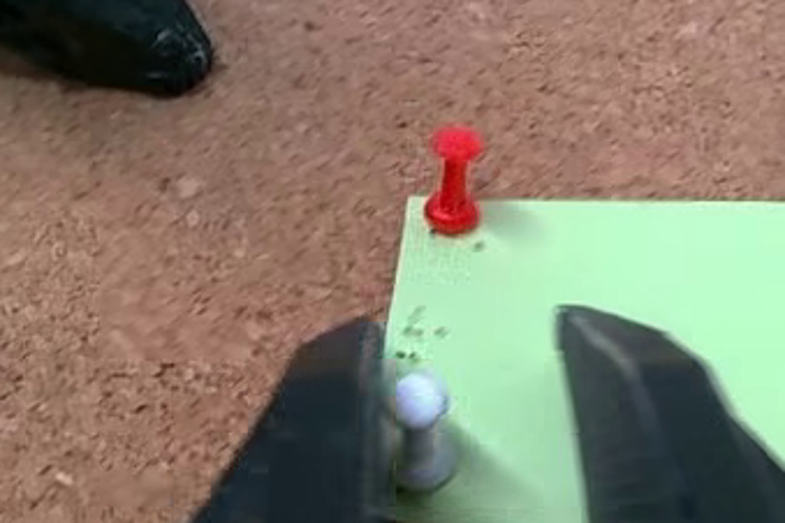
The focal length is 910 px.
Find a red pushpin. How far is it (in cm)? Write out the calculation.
Location: (450, 211)
Edges: (450, 234), (454, 128)
Apparent span = √((454 - 450)² + (234 - 128)²) = 106 px
Actual span ≈ 1.4 cm
Depth = focal length × actual span / apparent span = 910 × 1.4 / 106 = 12.0 cm
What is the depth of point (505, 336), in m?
0.111
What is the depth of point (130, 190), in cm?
13.8
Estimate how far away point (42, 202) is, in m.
0.139
